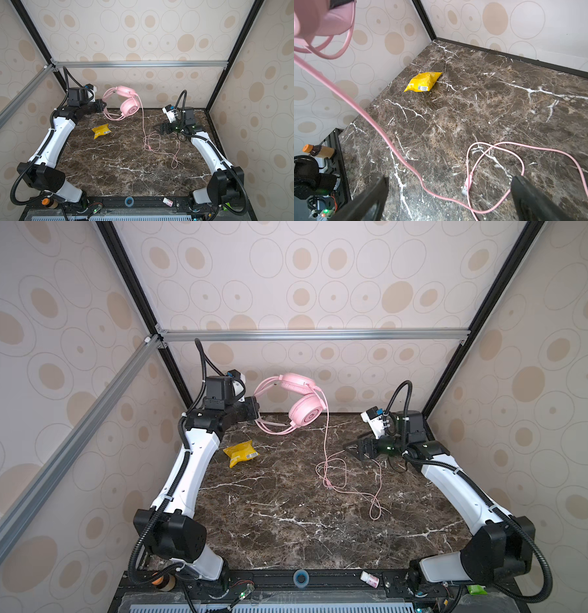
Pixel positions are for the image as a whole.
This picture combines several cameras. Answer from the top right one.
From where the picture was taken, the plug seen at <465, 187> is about 313 mm away.
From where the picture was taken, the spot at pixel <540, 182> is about 254 mm away.
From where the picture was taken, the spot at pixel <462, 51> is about 590 mm away.
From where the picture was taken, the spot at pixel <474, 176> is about 316 mm away.
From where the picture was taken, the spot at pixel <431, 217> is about 316 mm away.
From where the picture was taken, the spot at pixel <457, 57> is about 581 mm away.
